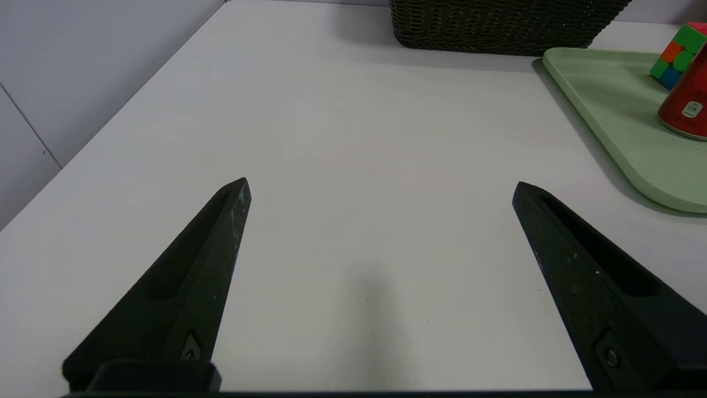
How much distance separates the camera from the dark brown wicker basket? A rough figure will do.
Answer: 408 millimetres
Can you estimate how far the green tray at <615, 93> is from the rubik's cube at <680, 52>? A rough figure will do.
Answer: 79 millimetres
